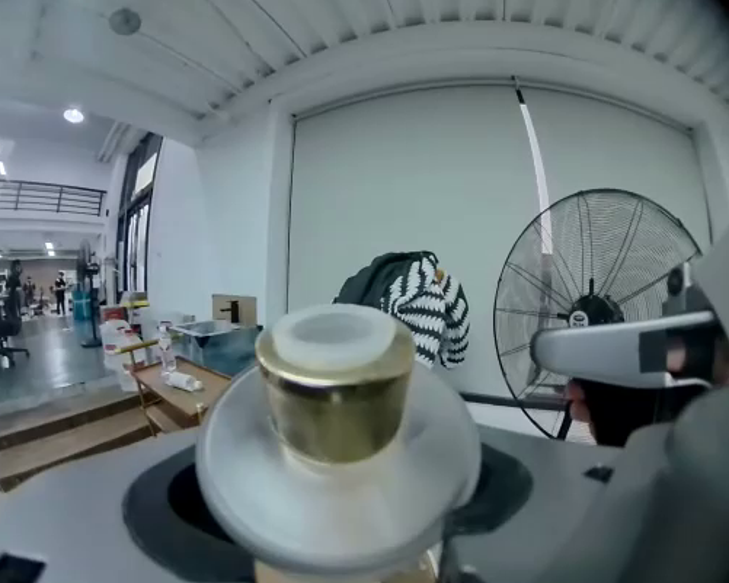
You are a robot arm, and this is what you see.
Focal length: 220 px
what depth is the spot at (134, 301) at
A: 1.37 m
B: 1.94 m
B
Based on this photo, what's the distance between the spot at (403, 154) and the spot at (383, 284)?
A: 1.04 m
B: 0.74 m
C: 1.47 m
A
Please determine how far apart the spot at (482, 182) and the spot at (416, 291) are.
A: 0.64 m
B: 0.98 m
B
